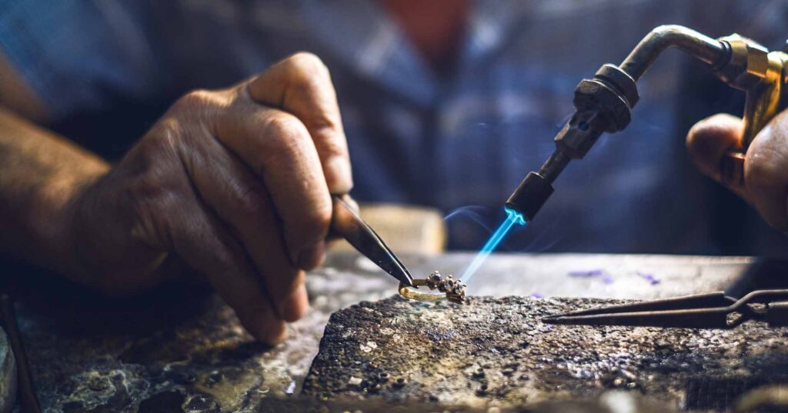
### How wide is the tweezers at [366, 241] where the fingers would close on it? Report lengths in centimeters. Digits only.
0.9

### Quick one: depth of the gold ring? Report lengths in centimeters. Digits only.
27.4

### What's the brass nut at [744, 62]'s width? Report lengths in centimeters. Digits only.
1.7

